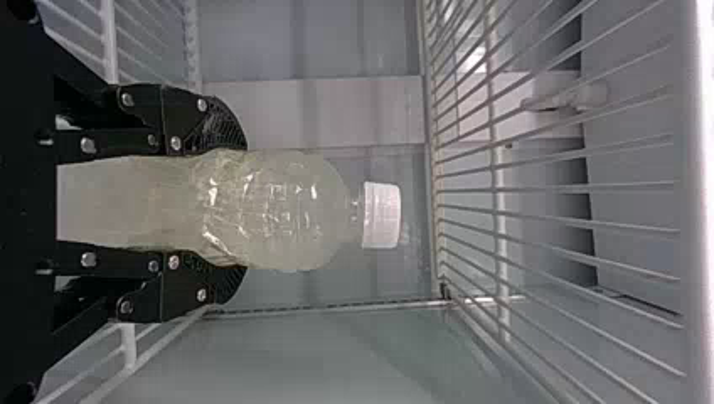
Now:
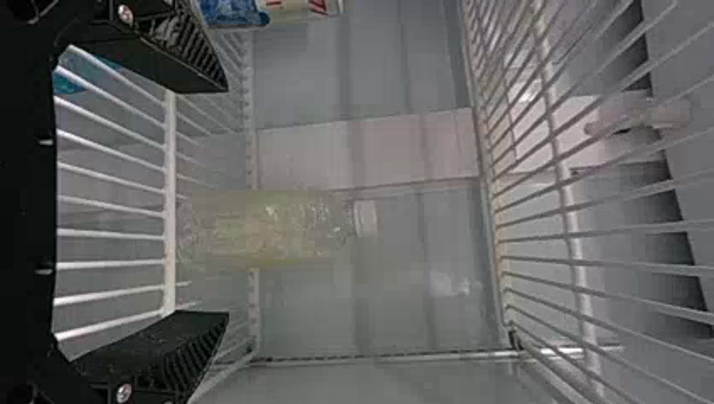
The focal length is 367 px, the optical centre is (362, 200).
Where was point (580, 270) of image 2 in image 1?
[503, 240]
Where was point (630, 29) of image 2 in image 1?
[570, 7]
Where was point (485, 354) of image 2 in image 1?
[420, 303]
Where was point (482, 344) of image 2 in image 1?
[417, 294]
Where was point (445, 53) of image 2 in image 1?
[400, 14]
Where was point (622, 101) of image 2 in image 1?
[553, 79]
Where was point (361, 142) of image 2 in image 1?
[313, 102]
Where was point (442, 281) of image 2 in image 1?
hidden
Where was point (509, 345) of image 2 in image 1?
[440, 296]
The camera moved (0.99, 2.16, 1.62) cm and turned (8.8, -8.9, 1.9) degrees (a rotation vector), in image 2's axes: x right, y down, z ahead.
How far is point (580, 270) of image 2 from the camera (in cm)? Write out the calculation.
In image 1: (503, 240)
Lens distortion: small
Corrected for the turn = (503, 240) rotated by (-8.8, 8.9, -1.9) degrees = (581, 298)
Shift in y = 298 − 270 = 28 px
Pixels from centre = 298 − 200 = 98 px
Depth = (focal length × move down − pixels from centre × move ahead) / shift = (367 × 2.16 − 98 × 1.62) / 28 = (792.72 − 158.76) / 28 = 633.96 / 28 = 22.6 cm
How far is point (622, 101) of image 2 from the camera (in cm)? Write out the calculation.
In image 1: (553, 79)
Lens distortion: small
Corrected for the turn = (553, 79) rotated by (-8.8, 8.9, -1.9) degrees = (619, 123)
Shift in y = 123 − 101 = 22 px
Pixels from centre = 123 − 200 = -77 px
Depth = (focal length × move down − pixels from centre × move ahead) / shift = (367 × 2.16 − (-77) × 1.62) / 22 = (792.72 − (-124.74)) / 22 = 917.46 / 22 = 41.7 cm
